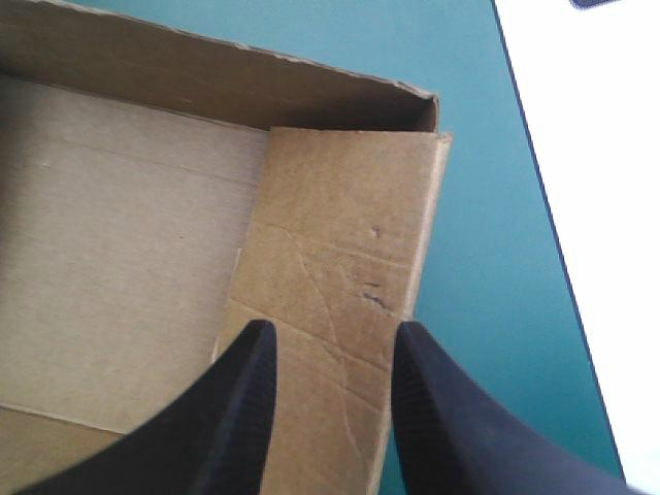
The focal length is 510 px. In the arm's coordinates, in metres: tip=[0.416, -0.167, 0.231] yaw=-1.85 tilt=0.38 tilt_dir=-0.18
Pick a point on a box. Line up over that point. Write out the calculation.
Box: at (198, 186)
Where the gripper would land: (341, 285)
Error right in the image ~ -0.081 m
Error up in the image ~ 0.055 m
Image right, in the arm's axes = (cos(yaw), sin(yaw)) = (cos(-1.85), sin(-1.85)) = (-0.276, -0.961)
Image up, in the arm's axes = (-sin(yaw), cos(yaw)) = (0.961, -0.276)
Move = error right * image right + error up * image up = -0.081 * (-0.276, -0.961) + 0.055 * (0.961, -0.276) = (0.075, 0.063) m
Goal = tip + move = (0.416, -0.167) + (0.075, 0.063) = (0.491, -0.104) m
Length of the move = sqrt(0.075**2 + 0.063**2) = 0.098 m
Lined up to begin with (within 0.02 m)? 0.098 >= 0.02, so no
